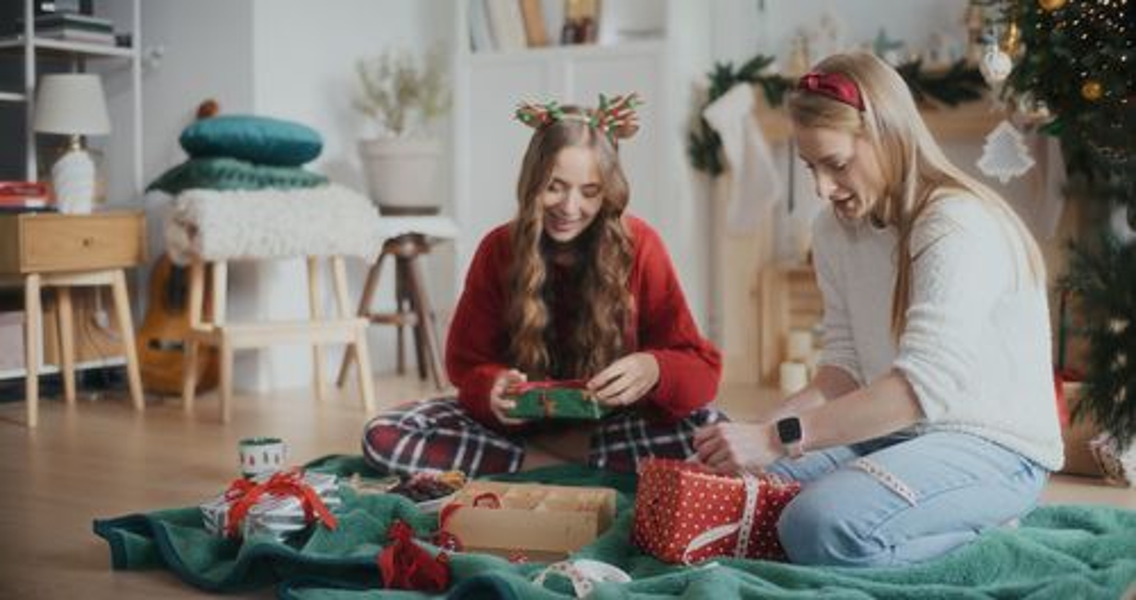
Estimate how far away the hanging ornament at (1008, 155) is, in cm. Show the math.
Edges: (1023, 134), (983, 174)
Actual size ≈ 15.3 cm
Size in pixels = √((1023 - 983)² + (174 - 134)²) = 57 px
Focal length ≈ 1370 px
Depth = focal length · actual size / size in pixels = 1370 · 15.3 / 57 = 367.7 cm
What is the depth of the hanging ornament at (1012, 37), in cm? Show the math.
Edges: (1015, 23), (1006, 51)
Actual size ≈ 6.7 cm
Size in pixels = √((1015 - 1006)² + (51 - 23)²) = 29 px
Depth = focal length · actual size / size in pixels = 1370 · 6.7 / 29 = 316.5 cm
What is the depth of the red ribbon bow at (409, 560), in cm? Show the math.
Edges: (377, 557), (448, 557)
Actual size ≈ 9.9 cm
Size in pixels = 448 - 377 = 71 px
Depth = focal length · actual size / size in pixels = 1370 · 9.9 / 71 = 191.0 cm
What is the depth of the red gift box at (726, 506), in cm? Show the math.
Edges: (633, 522), (783, 552)
Actual size ≈ 22.4 cm
Size in pixels = √((783 - 633)² + (552 - 522)²) = 153 px
Depth = focal length · actual size / size in pixels = 1370 · 22.4 / 153 = 200.6 cm
